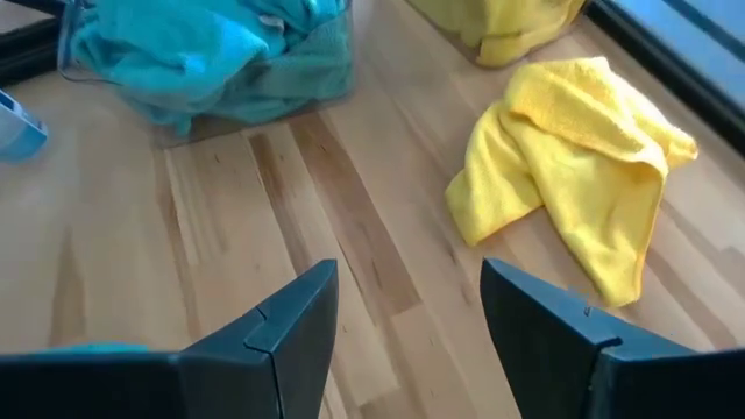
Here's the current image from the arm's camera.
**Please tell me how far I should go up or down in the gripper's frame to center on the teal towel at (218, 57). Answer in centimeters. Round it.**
Up 6 centimeters

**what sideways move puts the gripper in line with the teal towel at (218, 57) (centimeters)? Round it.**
Left 14 centimeters

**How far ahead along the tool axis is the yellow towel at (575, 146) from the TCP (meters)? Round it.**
0.24 meters

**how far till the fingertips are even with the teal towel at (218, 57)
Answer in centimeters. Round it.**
23 centimeters

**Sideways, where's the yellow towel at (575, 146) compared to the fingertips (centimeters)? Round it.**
Right 16 centimeters

